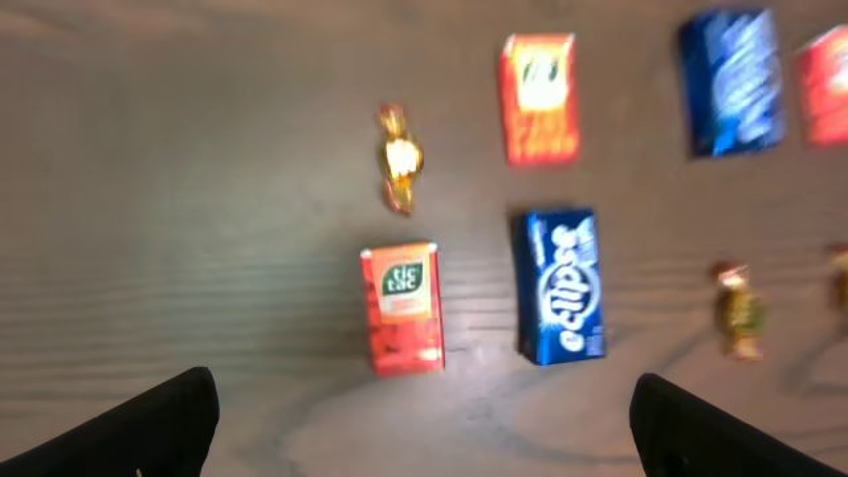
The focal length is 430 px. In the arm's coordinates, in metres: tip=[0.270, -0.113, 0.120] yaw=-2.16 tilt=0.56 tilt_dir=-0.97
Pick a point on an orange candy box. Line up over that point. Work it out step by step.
Orange candy box: pixel (402, 308)
Spot straight below the gripper: (376, 324)
Offset right in the image ≈ 0.012 m
Offset up in the image ≈ 0.008 m
Image right, in the arm's axes = (cos(yaw), sin(yaw)) = (cos(-2.16), sin(-2.16)) = (-0.556, -0.831)
Image up, in the arm's axes = (-sin(yaw), cos(yaw)) = (0.831, -0.556)
Move = offset right × image right + offset up × image up = 0.012 × (-0.556, -0.831) + 0.008 × (0.831, -0.556) = (0.000, -0.014) m
Goal = tip + move = (0.270, -0.113) + (0.000, -0.014) = (0.270, -0.127) m
Distance to move = √(0.000² + (-0.014)²) = 0.014 m
Lined up already (within 0.02 m)? 0.014 < 0.02, so yes
